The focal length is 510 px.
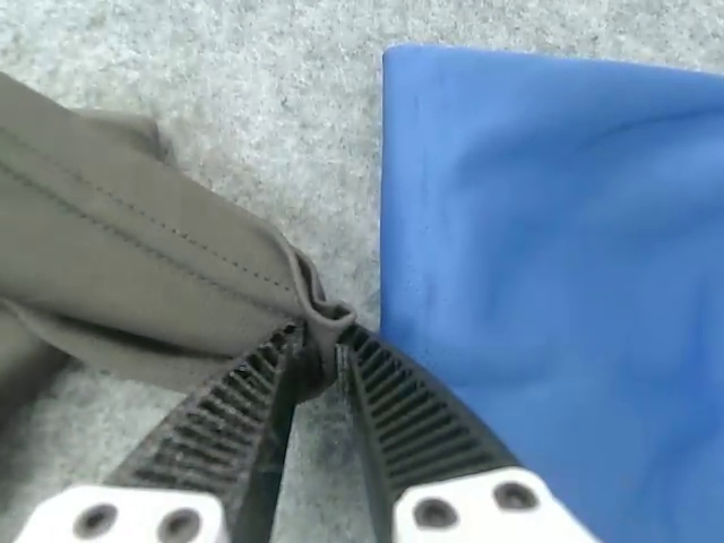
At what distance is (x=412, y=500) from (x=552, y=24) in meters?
0.160

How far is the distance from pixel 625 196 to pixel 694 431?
0.199 feet

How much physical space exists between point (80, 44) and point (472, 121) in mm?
114

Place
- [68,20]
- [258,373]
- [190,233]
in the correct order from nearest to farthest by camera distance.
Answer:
[258,373]
[190,233]
[68,20]

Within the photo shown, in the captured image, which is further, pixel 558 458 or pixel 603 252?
pixel 603 252

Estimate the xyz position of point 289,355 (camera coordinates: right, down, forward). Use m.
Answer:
(-0.015, 0.020, 0.114)

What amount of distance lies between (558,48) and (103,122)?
141mm

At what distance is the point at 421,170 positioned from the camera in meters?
0.132

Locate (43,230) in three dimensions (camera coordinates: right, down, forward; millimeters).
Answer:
(-74, -8, 123)

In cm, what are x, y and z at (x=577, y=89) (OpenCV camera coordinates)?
(5.8, -4.6, 13.5)

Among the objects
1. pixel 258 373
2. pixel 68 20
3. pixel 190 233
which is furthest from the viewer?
pixel 68 20

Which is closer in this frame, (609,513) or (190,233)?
(609,513)

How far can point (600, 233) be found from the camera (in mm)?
134

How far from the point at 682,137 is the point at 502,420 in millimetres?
93

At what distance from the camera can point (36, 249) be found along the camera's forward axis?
0.399ft

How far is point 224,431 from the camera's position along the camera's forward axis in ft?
0.298

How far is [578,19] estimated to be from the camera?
0.173m

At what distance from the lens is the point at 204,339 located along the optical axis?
127 mm

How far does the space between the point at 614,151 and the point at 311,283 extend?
3.47 inches

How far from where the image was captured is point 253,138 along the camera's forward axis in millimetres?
149

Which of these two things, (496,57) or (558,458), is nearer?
(558,458)

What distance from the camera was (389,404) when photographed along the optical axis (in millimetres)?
101

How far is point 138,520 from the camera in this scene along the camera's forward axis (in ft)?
0.231
